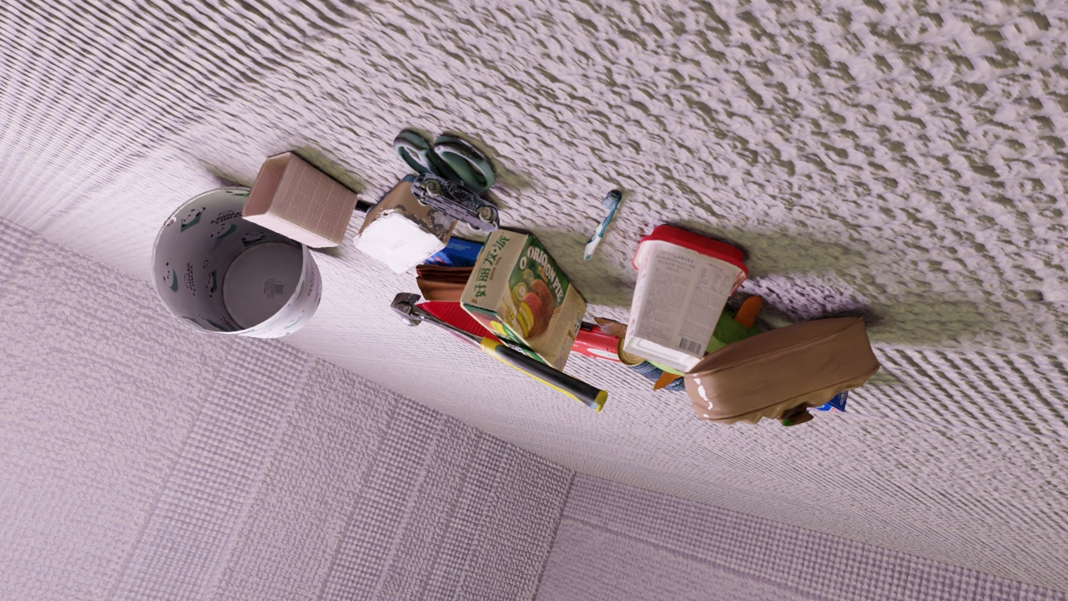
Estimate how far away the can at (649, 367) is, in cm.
113.1
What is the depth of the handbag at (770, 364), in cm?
86.0
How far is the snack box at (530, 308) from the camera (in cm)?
104.0
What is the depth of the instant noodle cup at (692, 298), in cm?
81.8
